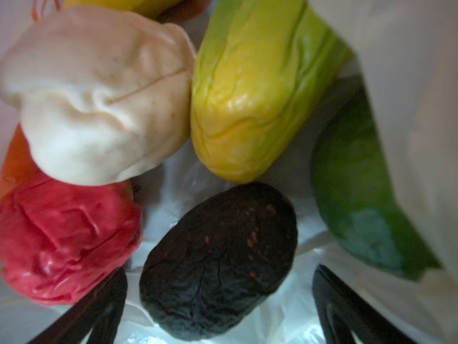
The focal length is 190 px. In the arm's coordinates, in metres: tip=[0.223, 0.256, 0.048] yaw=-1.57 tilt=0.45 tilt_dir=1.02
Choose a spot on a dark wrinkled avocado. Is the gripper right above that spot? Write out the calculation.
Dark wrinkled avocado: at (218, 256)
Spot straight below the gripper: (215, 277)
Offset right in the image ≈ 0.006 m
Offset up in the image ≈ 0.020 m
Image right, in the arm's axes = (cos(yaw), sin(yaw)) = (cos(-1.57), sin(-1.57)) = (0.001, -1.000)
Image up, in the arm's axes = (-sin(yaw), cos(yaw)) = (1.000, 0.001)
Move = offset right × image right + offset up × image up = 0.006 × (0.001, -1.000) + 0.020 × (1.000, 0.001) = (0.020, -0.006) m
Target = tip + move = (0.223, 0.256) + (0.020, -0.006) = (0.243, 0.250) m
Distance to move = √(0.020² + (-0.006)²) = 0.021 m
Lined up (within 0.02 m)? 0.021 ≥ 0.02, so no
